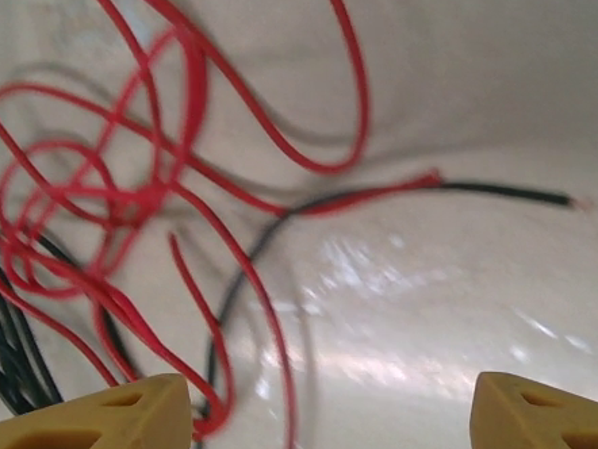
| how much farther the spot at pixel <259, 121> is than the spot at pixel <526, 76> | 3.2 centimeters |
| the spot at pixel <20, 280> distance from lens | 22.1 centimeters |
| measured depth of the spot at pixel <142, 284> | 20.3 centimeters |
| Distance (the spot at pixel <20, 280>, the spot at pixel <142, 284>) | 5.7 centimeters |
| the spot at pixel <512, 279> to the spot at pixel <526, 76> dist | 5.7 centimeters |
| d(the spot at pixel <64, 176>, the spot at pixel <287, 145>) | 9.5 centimeters |
